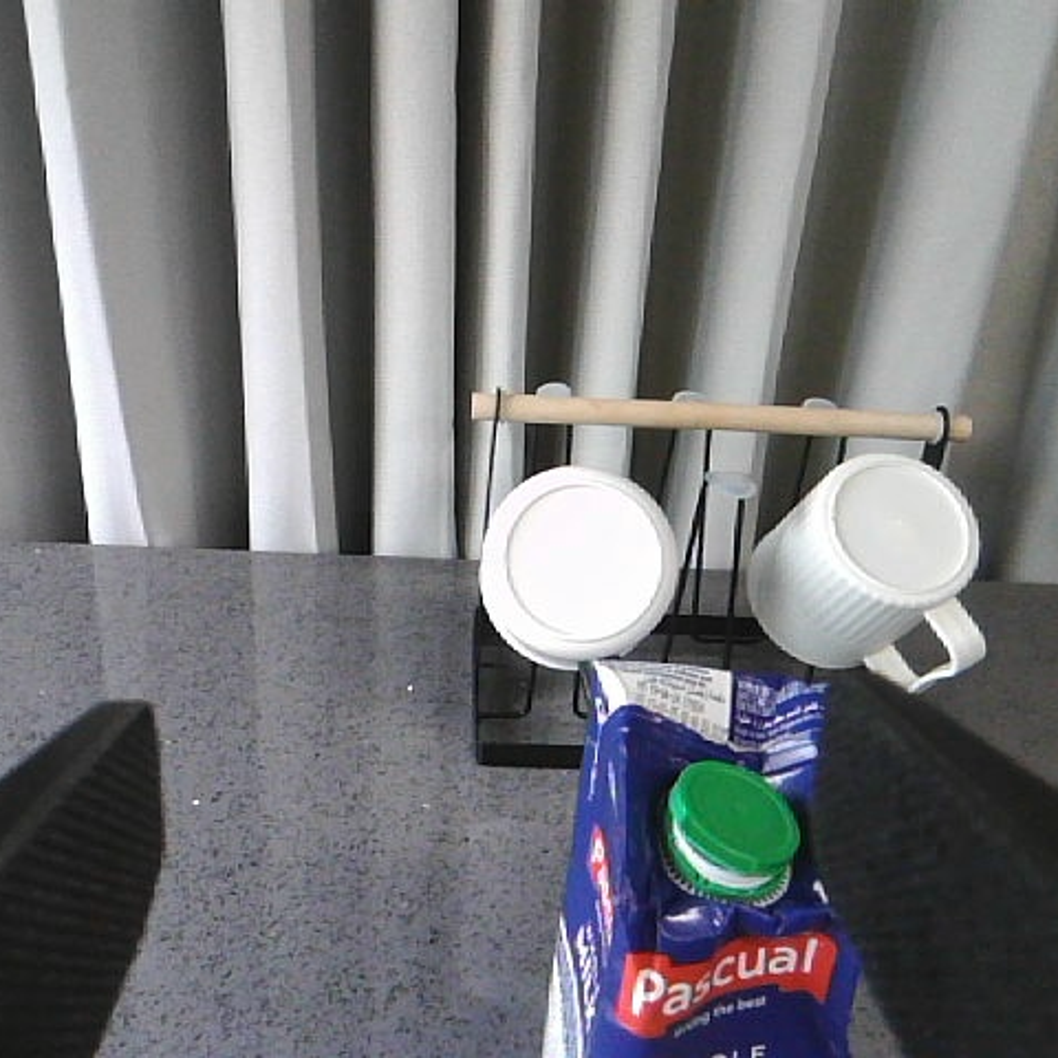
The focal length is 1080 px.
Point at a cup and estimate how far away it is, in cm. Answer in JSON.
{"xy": [873, 556], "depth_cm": 47.4}
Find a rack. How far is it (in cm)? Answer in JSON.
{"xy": [530, 706], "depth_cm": 57.8}
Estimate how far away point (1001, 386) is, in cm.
70.4
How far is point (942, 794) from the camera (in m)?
0.09
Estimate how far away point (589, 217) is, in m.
0.63
